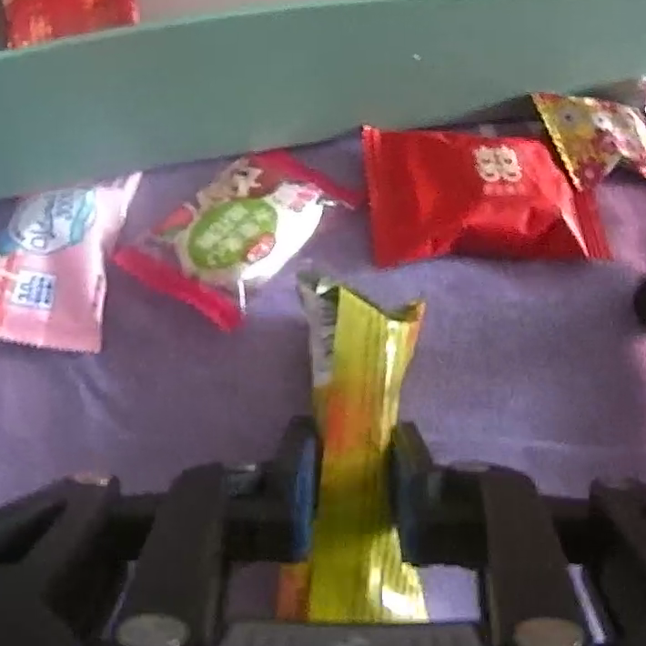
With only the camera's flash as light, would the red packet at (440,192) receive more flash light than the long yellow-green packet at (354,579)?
no
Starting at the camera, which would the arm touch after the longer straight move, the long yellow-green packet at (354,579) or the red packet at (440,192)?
the red packet
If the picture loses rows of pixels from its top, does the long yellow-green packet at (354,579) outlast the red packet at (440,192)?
yes
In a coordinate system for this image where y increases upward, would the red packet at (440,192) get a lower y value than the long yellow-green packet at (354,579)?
no
